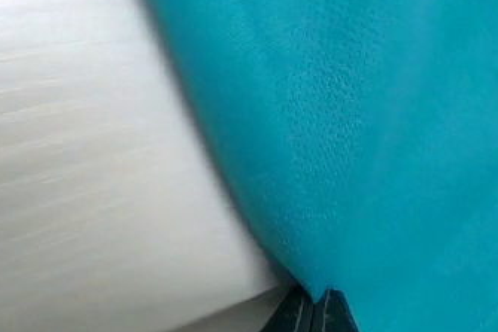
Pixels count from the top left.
Q: how far are the fingertips from the cloth at <400, 48>? Measure in millimetres.
Answer:
69
